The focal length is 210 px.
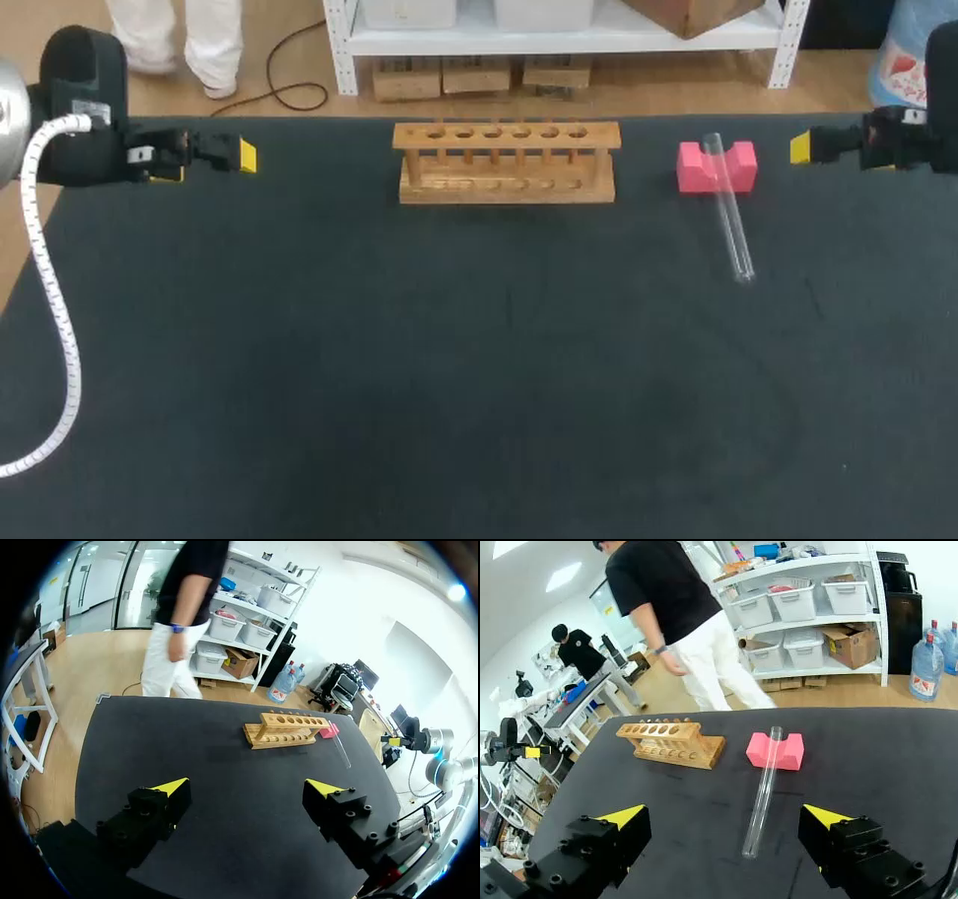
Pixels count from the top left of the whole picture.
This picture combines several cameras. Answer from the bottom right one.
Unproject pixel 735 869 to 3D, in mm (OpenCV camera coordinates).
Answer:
(19, 192, 219)

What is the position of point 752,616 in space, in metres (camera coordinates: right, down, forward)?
(0.228, -0.746, 1.350)

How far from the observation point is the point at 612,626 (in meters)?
4.416

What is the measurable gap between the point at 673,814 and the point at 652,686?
3.064 m

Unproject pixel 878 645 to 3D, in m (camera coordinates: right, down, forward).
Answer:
(1.197, -0.605, 1.168)

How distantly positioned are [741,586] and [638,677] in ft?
9.287

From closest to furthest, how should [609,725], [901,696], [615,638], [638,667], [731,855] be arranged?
[731,855] → [609,725] → [901,696] → [638,667] → [615,638]

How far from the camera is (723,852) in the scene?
244mm

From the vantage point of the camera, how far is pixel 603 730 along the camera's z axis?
2.396ft

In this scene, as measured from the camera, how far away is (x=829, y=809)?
0.746ft

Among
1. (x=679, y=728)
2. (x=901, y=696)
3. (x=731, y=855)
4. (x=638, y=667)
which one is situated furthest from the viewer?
(x=638, y=667)

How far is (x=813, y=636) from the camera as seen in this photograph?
1362mm

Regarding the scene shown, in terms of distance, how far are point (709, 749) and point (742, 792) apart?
11.2 cm

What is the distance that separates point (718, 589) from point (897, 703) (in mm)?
1514

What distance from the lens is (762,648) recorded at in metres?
1.532

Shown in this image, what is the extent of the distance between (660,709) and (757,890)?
2.391 metres

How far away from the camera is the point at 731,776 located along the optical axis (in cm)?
33.8

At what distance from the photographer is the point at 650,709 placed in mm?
2582

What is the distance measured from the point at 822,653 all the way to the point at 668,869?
158.4cm

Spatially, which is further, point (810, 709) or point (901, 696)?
point (901, 696)

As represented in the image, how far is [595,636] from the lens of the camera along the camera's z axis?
420.3 centimetres

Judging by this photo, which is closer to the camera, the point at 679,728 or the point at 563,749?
the point at 679,728

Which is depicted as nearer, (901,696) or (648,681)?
(901,696)
